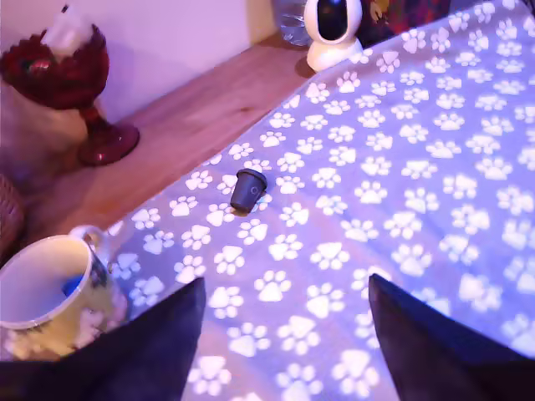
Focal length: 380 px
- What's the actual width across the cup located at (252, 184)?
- About 0.030 meters, judging by the image.
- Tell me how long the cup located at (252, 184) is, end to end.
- Estimated 0.044 meters.
